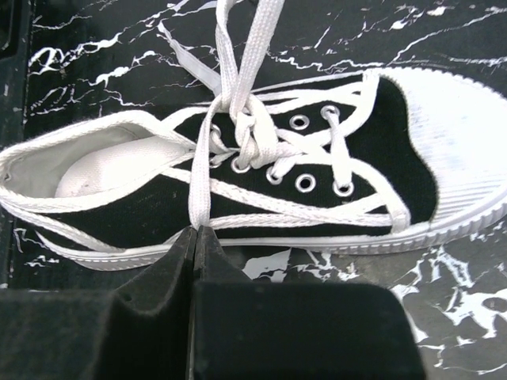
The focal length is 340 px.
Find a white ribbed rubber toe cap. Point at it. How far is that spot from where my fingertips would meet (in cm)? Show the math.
Where the fingertips would meet: at (196, 234), depth ≈ 14.9 cm
White ribbed rubber toe cap: at (471, 138), depth ≈ 14.1 cm
Ahead = object depth − fingertip depth = 14.1 − 14.9 = -0.8 cm
Right of the fingertips ≈ 11.5 cm
Down from the fingertips ≈ -4.0 cm
Distance = √(ahead² + right² + down²) = √((-0.8)² + 11.5² + (-4.0)²) = 12.2 cm
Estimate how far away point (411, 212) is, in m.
0.139
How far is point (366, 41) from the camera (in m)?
0.211
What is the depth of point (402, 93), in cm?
15.6
